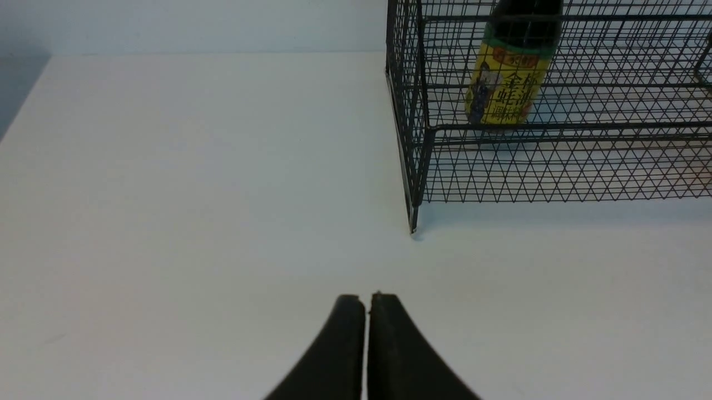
Operator: Give me the range from the camera to the spot at pixel (458, 81). Give it in meters. Round it.
Robot: 0.53 m.
Operator: please estimate depth for the dark bottle seen at (506, 78)
Give it in meters. Round it.
Robot: 0.39 m.
Operator: The spot at pixel (242, 27) vs the spot at pixel (401, 181), which is nearer the lens?
Robot: The spot at pixel (401, 181).
Operator: Need depth of the spot at pixel (495, 195) from the camera. Give it in meters. Round it.
Robot: 0.43 m.
